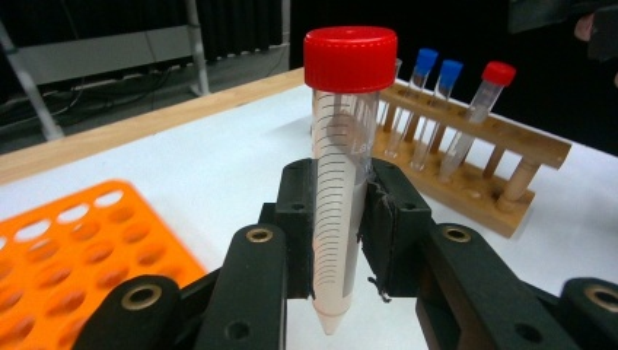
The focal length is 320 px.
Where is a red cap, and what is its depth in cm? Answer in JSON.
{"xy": [350, 53], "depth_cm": 6.0}
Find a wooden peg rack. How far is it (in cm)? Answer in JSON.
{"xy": [490, 199], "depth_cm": 29.8}
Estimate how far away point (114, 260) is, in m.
0.183
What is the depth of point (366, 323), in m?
0.212
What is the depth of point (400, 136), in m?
0.370
